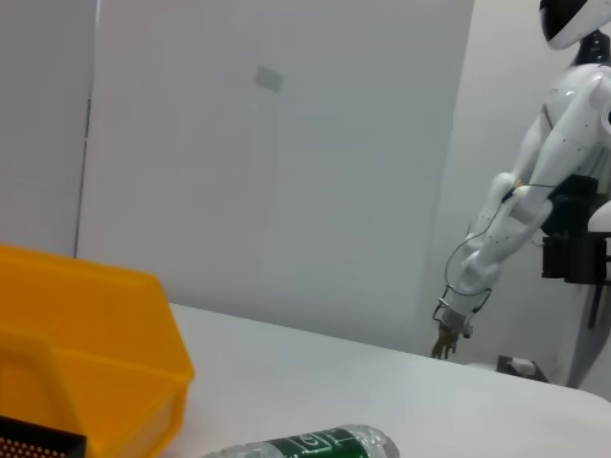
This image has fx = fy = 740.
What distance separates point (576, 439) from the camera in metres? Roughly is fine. 0.64
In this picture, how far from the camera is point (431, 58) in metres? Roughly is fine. 0.79
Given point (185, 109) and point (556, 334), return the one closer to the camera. point (185, 109)
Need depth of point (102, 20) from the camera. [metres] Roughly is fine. 0.82
